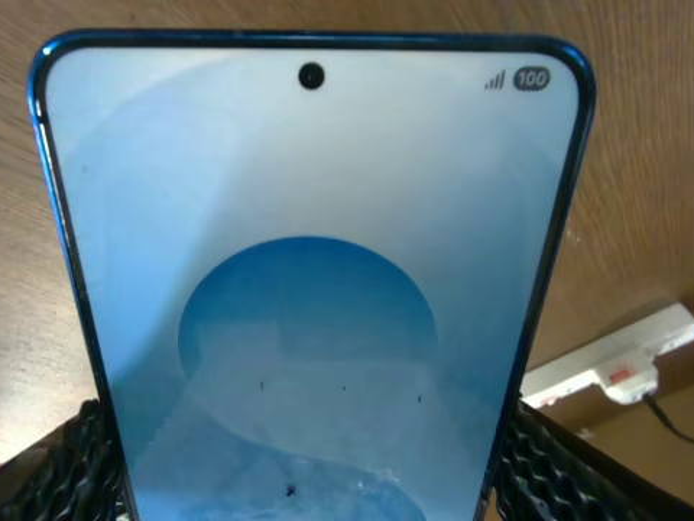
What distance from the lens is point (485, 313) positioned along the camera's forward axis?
0.076 m

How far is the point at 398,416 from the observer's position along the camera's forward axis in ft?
0.276

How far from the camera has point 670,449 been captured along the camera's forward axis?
77.2cm

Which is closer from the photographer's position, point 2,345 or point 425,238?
point 425,238

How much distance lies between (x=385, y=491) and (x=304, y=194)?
0.061m

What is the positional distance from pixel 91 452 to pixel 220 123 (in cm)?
6.1

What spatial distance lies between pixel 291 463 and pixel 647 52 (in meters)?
0.246

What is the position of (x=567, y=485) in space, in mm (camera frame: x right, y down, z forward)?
(33, 34, 72)

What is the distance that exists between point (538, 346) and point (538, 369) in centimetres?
6.3

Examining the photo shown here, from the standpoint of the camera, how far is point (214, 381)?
79mm

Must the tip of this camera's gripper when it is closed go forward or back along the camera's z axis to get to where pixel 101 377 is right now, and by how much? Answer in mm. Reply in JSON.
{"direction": "back", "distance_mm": 18}

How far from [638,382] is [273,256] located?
0.505 metres

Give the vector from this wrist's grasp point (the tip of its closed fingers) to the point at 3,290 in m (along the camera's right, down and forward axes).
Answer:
(-0.168, -0.019, 0.131)

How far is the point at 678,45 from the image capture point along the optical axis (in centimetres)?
23.1

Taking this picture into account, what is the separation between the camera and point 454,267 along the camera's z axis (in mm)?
73

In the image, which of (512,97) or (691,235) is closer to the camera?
(512,97)

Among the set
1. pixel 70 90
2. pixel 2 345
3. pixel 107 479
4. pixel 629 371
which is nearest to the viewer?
pixel 70 90

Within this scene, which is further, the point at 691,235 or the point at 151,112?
the point at 691,235

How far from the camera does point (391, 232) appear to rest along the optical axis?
7.0cm

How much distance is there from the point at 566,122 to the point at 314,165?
0.034 metres

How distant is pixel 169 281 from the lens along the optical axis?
71mm

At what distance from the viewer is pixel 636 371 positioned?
46.9 centimetres

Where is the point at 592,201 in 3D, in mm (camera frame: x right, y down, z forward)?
(155, -37, 310)

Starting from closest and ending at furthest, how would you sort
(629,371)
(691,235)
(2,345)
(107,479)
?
(107,479), (2,345), (691,235), (629,371)

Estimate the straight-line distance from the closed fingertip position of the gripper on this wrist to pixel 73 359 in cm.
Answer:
25.7

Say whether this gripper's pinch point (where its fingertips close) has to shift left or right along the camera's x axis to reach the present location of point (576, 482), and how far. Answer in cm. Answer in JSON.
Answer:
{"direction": "right", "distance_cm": 4.1}

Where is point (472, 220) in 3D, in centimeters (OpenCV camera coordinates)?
(1.8, -0.6, 7.0)
